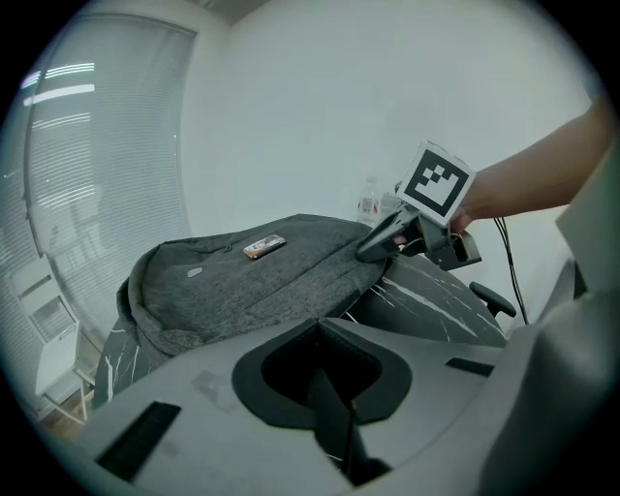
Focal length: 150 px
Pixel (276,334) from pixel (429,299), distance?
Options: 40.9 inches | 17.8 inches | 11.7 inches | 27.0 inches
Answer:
11.7 inches
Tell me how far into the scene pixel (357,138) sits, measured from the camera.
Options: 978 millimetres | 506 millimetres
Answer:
506 millimetres
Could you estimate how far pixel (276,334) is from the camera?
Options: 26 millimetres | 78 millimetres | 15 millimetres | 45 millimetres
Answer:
78 millimetres
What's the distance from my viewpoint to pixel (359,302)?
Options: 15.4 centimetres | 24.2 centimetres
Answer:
24.2 centimetres
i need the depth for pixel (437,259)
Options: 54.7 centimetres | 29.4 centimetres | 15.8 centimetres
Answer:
15.8 centimetres
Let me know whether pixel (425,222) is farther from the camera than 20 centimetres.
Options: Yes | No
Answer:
No
